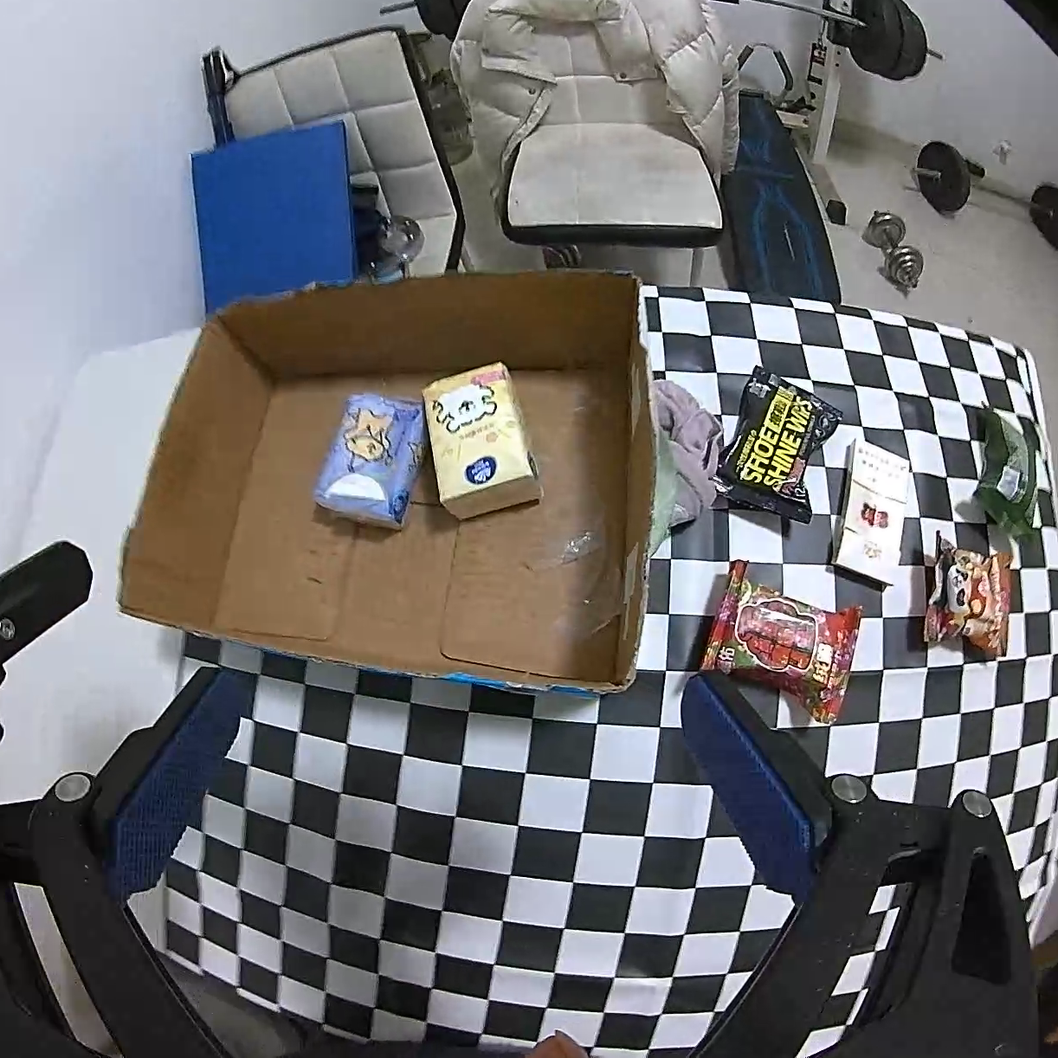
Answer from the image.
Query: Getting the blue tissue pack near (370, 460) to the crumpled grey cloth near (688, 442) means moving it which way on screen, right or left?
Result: right
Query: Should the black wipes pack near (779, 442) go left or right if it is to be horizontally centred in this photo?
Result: left
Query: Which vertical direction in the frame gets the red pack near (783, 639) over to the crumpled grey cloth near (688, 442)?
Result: up
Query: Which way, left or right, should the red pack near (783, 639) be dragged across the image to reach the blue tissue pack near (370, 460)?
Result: left
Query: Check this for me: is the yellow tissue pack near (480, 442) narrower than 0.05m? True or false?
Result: false
